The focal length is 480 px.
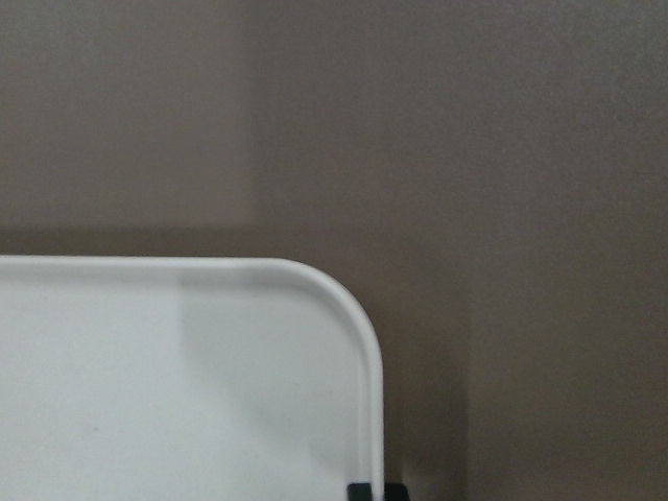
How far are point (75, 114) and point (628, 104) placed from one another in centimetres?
19.6

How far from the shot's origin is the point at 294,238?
0.548ft

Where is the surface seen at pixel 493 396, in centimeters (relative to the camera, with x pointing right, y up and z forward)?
(4.9, -4.6, 15.0)

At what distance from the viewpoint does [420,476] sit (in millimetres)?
157

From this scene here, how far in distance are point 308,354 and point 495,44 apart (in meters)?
0.115

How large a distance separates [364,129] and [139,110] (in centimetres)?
9.0

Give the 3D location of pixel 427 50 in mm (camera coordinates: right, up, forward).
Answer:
(29, 62, 152)

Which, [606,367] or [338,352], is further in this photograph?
[338,352]

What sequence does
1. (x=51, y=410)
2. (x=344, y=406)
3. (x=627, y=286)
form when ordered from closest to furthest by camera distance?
(x=627, y=286)
(x=344, y=406)
(x=51, y=410)

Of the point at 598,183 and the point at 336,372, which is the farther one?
the point at 336,372

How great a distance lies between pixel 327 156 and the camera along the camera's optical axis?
163mm

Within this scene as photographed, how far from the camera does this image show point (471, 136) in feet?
0.488

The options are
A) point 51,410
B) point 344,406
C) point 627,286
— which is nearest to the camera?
point 627,286

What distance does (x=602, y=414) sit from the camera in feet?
0.464

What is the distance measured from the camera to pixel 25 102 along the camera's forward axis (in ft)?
0.659

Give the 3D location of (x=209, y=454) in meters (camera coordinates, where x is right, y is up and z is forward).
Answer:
(-0.045, -0.074, 0.173)

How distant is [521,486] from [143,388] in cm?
13.4

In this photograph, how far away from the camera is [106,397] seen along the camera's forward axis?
0.597ft

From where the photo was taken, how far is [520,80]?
14.4 cm

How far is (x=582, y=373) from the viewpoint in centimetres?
14.3

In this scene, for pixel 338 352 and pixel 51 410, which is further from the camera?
pixel 51 410

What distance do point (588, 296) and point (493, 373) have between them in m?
0.036

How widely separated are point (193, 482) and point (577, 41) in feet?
0.627
